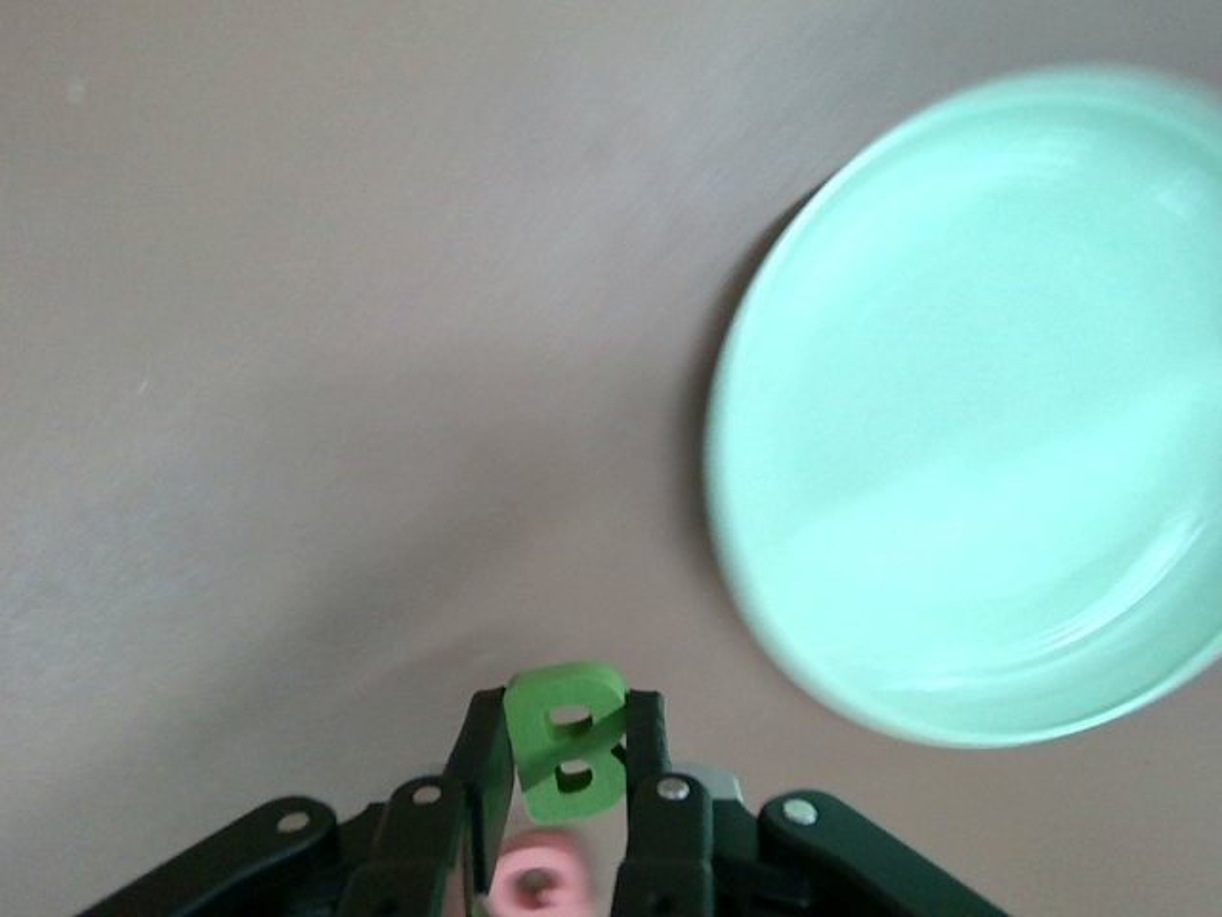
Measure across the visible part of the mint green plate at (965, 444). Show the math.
True size ≈ 19.6 cm
Edge pixels: (964, 94), (964, 746)
Size in pixels = 746 − 94 = 652 px
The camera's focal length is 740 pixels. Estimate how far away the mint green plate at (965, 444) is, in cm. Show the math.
Depth = focal length × true size ÷ size in pixels = 740 × 19.6 ÷ 652 = 22.2 cm
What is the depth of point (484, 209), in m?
0.217
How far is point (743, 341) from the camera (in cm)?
20.8
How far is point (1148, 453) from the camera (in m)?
0.247
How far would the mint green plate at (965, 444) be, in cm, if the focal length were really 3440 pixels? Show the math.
Depth = focal length × true size ÷ size in pixels = 3440 × 19.6 ÷ 652 = 103.4 cm
